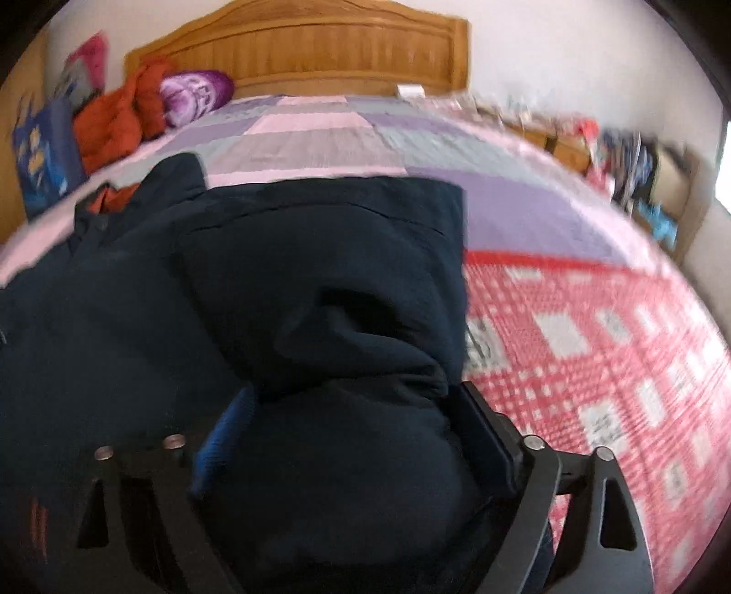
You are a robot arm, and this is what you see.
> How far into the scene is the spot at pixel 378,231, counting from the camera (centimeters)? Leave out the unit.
11.2
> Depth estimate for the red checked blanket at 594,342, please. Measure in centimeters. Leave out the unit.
15.5
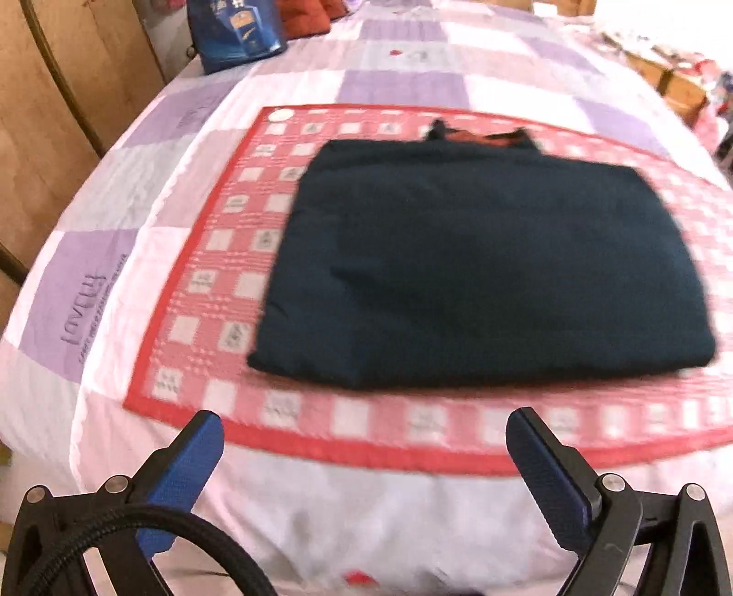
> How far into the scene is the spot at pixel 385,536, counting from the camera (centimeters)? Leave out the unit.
22.8
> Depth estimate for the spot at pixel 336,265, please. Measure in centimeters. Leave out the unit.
32.5
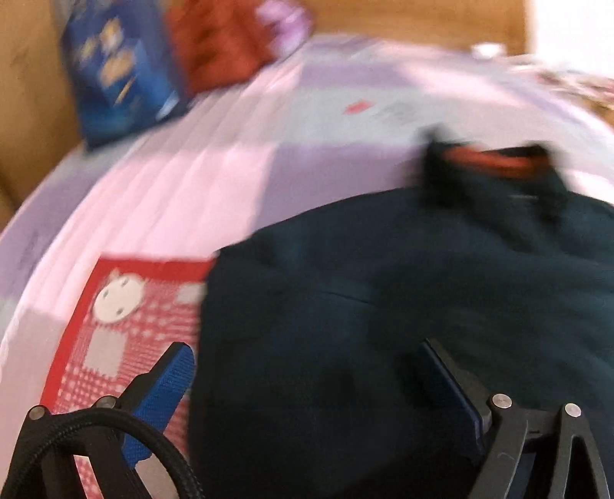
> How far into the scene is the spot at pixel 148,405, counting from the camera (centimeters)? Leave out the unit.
5.9
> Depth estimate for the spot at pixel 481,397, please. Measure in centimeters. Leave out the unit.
5.7
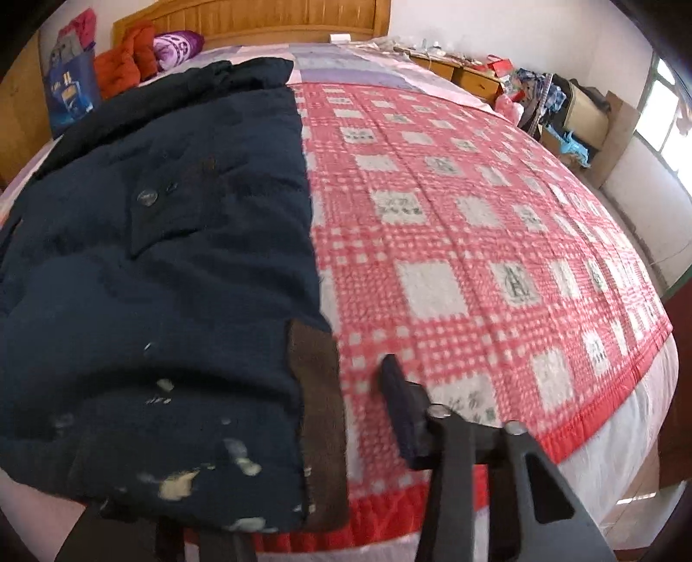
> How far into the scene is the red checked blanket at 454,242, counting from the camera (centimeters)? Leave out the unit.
18.4
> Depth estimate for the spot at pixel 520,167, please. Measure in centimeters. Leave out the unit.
30.6
